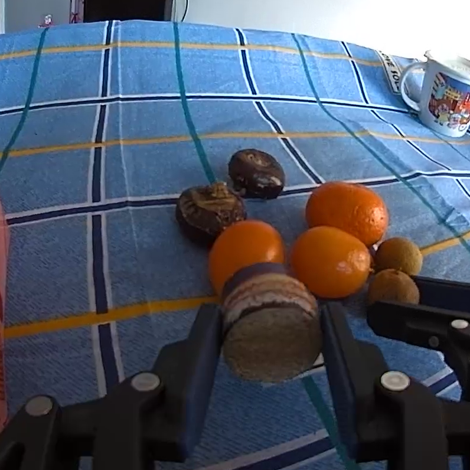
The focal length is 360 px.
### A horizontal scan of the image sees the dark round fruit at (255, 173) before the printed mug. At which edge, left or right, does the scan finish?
right

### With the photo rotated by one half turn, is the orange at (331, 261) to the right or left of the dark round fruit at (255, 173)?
left

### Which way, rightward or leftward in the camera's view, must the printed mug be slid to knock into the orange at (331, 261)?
leftward

